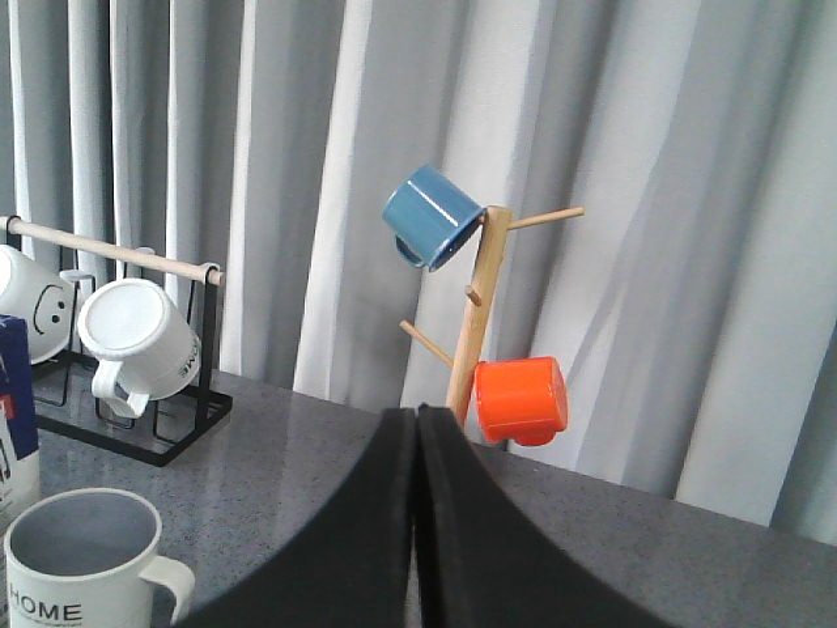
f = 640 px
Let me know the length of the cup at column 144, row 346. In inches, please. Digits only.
4.5
